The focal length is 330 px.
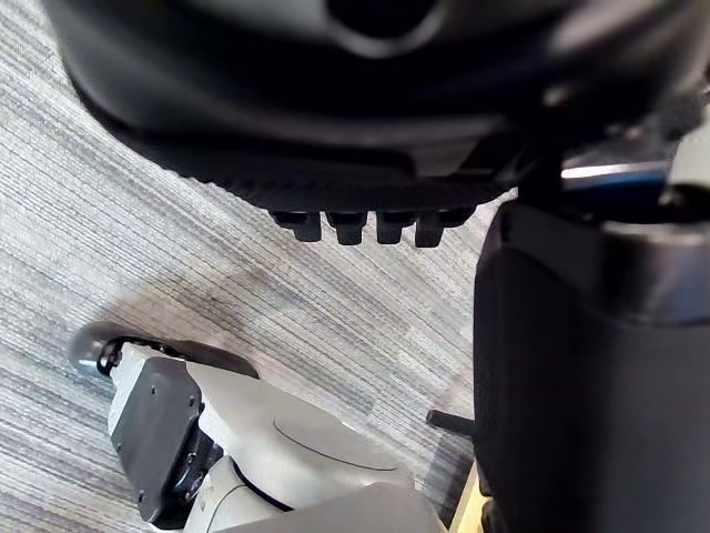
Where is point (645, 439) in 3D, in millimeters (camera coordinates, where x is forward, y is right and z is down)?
(39, 33, 19)

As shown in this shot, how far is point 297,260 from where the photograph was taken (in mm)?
461

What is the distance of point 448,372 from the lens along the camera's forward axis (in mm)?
565

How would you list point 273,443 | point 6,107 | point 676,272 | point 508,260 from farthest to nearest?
point 6,107, point 273,443, point 508,260, point 676,272

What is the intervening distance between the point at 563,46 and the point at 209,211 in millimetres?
448

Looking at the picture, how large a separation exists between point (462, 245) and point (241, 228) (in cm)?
37.0

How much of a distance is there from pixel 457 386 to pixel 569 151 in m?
0.573

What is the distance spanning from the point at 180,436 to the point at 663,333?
0.215 m

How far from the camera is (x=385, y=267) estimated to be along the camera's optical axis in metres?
0.520

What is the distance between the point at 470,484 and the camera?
18.04 inches

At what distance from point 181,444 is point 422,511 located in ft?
0.451

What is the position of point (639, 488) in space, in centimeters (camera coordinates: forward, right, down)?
(4.7, 3.9, 3.0)

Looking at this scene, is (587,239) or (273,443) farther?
(273,443)

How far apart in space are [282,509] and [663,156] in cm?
14.6

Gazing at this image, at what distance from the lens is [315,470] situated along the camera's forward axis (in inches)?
4.90

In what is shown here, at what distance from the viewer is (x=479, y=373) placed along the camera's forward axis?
0.064m

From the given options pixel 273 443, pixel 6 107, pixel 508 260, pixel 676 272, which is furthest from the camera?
pixel 6 107

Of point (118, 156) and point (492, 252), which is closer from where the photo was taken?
point (492, 252)

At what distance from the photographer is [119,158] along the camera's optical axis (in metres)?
0.387

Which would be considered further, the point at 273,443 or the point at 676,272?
the point at 273,443

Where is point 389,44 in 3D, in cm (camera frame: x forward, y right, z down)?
(3.7, 0.2, -2.7)

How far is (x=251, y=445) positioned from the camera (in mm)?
137

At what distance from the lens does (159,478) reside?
18.5 cm
